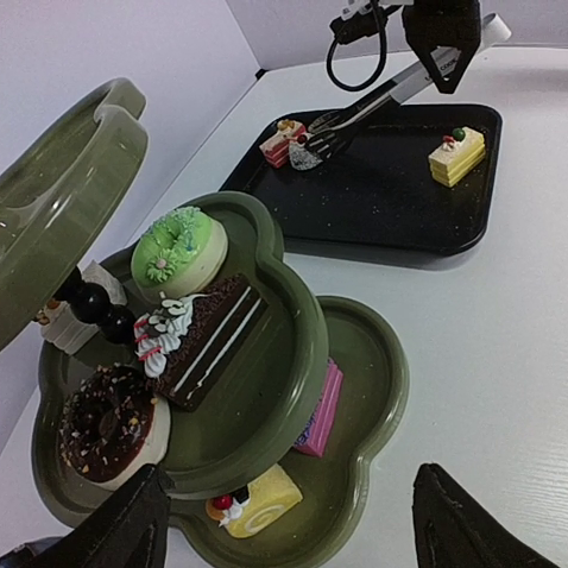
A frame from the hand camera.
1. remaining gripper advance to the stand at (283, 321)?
roughly 116 mm
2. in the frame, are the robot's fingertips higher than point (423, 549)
yes
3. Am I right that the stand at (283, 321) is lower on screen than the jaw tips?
no
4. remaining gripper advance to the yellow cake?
roughly 337 mm
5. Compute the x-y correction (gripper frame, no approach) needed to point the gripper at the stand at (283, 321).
left by 5 mm, then down by 20 mm
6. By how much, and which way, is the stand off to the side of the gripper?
left by 5 mm
